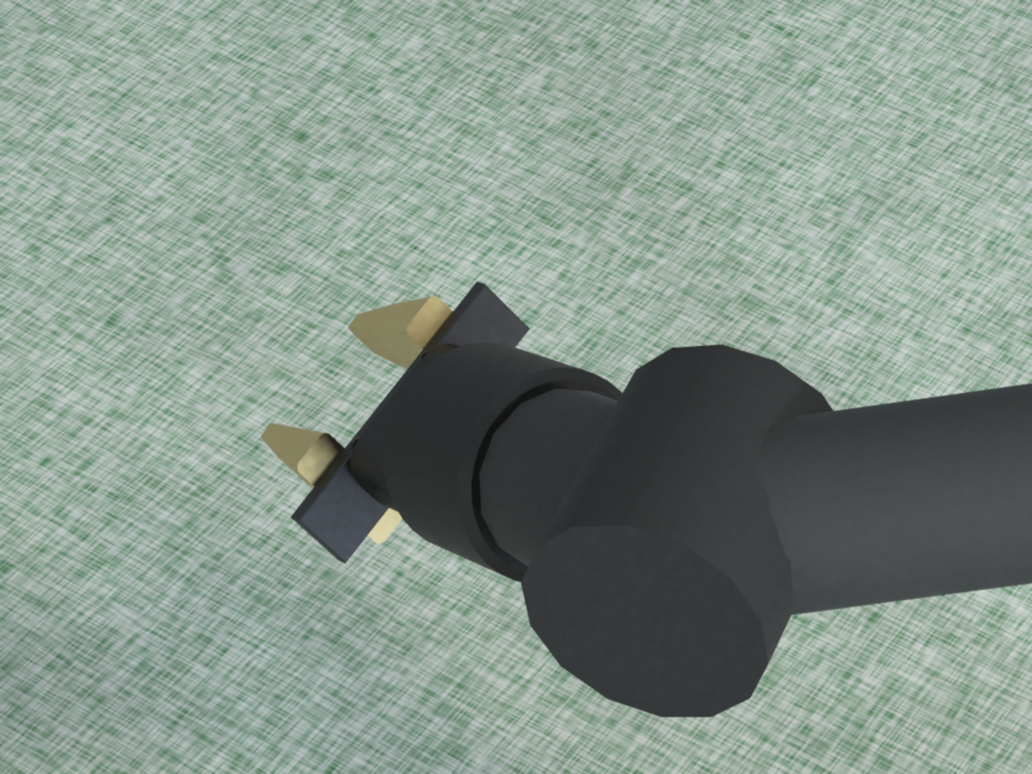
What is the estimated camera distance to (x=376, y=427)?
3.374 feet

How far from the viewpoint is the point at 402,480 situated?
0.986 meters

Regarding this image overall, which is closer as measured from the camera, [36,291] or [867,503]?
[867,503]

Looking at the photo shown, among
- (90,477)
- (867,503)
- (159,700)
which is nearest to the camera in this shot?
(867,503)

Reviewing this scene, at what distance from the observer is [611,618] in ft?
2.914

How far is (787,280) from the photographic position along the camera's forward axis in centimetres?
168.6

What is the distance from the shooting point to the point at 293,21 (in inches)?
71.79

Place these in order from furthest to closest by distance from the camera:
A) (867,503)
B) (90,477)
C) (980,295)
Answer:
(980,295)
(90,477)
(867,503)

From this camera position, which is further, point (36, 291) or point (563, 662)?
point (36, 291)

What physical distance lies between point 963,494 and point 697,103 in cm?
92.7

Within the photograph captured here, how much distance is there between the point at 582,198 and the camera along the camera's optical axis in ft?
5.662

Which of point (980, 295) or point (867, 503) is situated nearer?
point (867, 503)

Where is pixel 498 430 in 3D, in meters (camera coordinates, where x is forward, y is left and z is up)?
(0.956, 0.005, -0.012)

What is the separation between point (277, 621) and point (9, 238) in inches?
11.45

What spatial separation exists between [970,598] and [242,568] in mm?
327

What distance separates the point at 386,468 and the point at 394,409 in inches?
0.68

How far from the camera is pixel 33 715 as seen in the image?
146.3cm

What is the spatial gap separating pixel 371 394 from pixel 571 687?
20.4 centimetres

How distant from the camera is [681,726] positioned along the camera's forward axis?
1.472m

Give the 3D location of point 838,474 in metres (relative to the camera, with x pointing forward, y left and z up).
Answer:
(0.881, -0.083, -0.023)

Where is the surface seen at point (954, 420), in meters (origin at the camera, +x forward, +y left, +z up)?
(0.884, -0.114, -0.009)

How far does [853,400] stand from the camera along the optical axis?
1.625 m
